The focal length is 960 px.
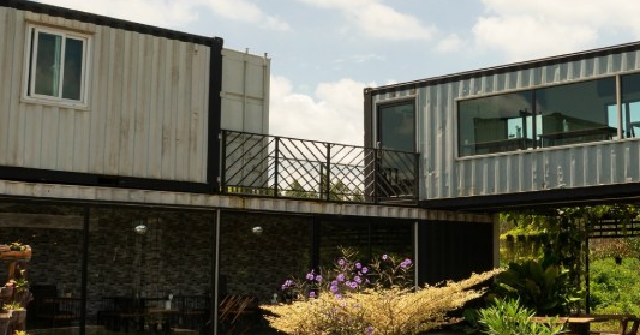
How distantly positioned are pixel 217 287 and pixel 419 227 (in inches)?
171

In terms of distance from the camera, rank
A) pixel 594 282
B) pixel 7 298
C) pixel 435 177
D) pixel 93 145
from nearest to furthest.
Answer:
1. pixel 7 298
2. pixel 93 145
3. pixel 435 177
4. pixel 594 282

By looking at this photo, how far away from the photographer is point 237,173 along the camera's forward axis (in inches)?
637

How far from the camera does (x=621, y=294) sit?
2475 centimetres

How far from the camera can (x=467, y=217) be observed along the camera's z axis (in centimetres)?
1840

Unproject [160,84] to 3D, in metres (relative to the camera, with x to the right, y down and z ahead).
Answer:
(-2.38, -1.27, 15.00)

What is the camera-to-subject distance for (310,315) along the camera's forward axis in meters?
8.21

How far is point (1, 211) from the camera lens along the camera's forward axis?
1754cm

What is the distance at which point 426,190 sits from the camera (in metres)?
17.9

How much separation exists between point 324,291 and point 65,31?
24.0ft

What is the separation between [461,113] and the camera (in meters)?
17.4

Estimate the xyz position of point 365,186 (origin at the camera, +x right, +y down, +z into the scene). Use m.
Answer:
(0.88, 0.36, 18.32)

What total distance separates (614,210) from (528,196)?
2.80 m

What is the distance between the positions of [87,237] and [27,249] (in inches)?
49.2

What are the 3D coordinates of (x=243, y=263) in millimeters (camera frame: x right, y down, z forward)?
(-1478, 1889, 19621)

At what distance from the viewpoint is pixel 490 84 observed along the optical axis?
16855 mm

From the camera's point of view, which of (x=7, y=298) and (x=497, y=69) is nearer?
(x=7, y=298)

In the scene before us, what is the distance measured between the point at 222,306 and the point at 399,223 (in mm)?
3548

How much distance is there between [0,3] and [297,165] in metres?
5.40

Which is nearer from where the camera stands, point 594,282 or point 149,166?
point 149,166

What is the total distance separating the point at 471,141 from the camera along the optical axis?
17.3 metres

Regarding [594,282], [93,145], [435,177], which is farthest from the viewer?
[594,282]

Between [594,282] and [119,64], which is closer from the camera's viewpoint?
[119,64]
